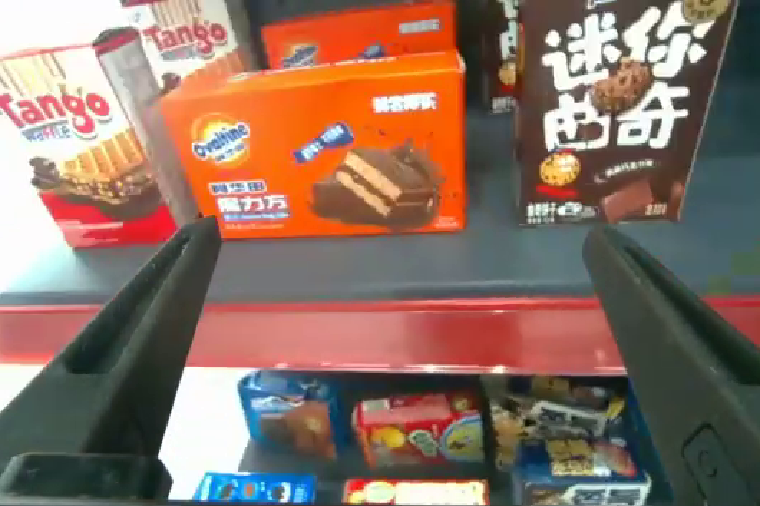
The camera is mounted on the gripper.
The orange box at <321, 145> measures 10.0 cm across.
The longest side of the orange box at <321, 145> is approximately 16.7 cm.
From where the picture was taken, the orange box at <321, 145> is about 27.1 cm away.
